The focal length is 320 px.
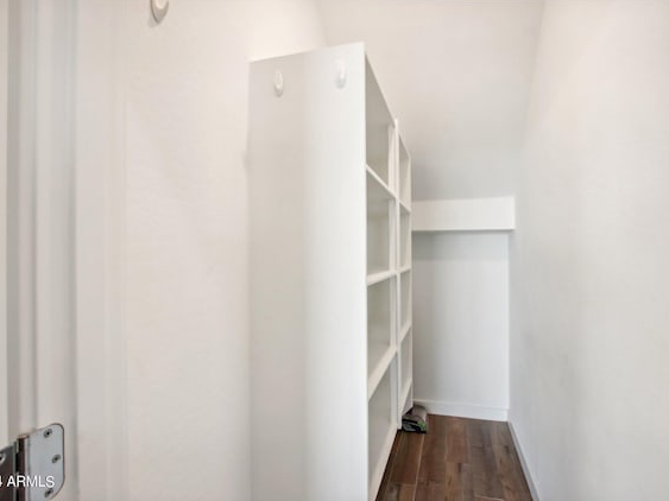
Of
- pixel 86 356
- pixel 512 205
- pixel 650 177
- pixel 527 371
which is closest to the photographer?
pixel 86 356

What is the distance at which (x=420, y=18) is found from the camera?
1.39m

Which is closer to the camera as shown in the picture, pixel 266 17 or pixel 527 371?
pixel 266 17

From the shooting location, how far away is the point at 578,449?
3.14ft

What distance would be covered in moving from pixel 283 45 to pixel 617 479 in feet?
5.18

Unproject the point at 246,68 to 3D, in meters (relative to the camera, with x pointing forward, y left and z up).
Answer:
(0.91, 0.25, 0.51)

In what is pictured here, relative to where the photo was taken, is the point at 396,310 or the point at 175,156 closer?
the point at 175,156

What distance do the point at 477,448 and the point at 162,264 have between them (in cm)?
210

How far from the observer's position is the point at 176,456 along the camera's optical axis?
0.68 metres

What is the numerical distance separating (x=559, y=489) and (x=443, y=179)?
1.69m

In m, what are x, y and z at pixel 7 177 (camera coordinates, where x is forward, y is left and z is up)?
(0.39, 0.38, 0.09)

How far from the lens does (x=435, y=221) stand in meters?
2.25

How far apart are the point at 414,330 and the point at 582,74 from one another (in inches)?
76.7

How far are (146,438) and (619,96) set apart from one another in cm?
125

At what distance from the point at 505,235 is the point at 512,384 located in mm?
1034

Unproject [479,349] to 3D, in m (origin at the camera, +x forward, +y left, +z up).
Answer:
(2.33, -1.09, -0.74)

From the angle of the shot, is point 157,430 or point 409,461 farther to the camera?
point 409,461

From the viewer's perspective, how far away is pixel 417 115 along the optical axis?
5.89 feet

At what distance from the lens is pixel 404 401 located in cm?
172

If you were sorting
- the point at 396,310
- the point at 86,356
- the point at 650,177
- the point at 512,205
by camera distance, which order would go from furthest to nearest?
the point at 512,205 → the point at 396,310 → the point at 650,177 → the point at 86,356

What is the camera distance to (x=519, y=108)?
65.3 inches

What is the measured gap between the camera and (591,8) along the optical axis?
2.81 feet

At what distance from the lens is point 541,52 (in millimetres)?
1351
